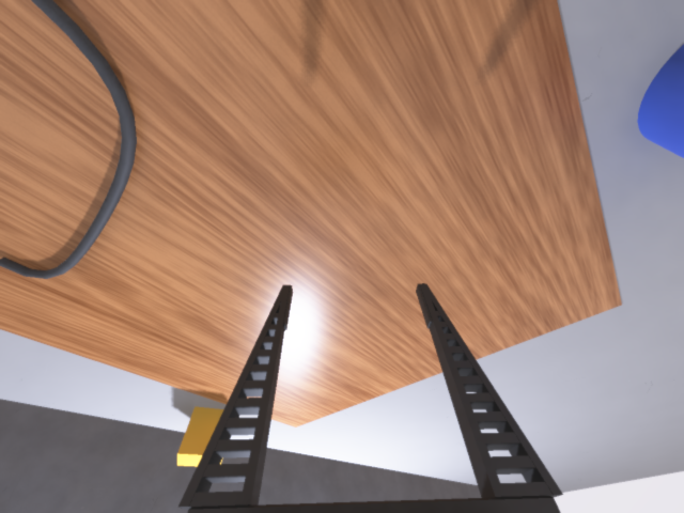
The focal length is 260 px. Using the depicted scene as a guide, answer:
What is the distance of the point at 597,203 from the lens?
163 millimetres

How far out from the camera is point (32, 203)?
0.15 meters

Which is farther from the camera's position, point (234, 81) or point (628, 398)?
point (628, 398)

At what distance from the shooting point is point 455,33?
109mm

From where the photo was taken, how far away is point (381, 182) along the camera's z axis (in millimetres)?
149

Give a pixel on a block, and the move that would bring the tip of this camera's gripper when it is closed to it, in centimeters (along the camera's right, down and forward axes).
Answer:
(198,435), offset (-17.7, 19.6, 17.5)

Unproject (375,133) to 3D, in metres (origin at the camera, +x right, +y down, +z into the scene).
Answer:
(0.017, -0.062, 0.132)

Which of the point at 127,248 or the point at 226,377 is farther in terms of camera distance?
the point at 226,377

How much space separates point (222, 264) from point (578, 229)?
0.24 meters

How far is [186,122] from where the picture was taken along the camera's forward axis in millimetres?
126

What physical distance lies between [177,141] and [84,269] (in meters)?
0.13

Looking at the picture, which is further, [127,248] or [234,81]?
[127,248]

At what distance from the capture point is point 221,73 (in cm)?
11.4

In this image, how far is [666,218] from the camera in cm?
17.3

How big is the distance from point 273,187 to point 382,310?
0.439ft

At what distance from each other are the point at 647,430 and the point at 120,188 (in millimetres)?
811

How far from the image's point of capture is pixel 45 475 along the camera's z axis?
0.38m

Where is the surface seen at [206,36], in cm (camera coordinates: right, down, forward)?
(-5.5, -8.9, 10.6)
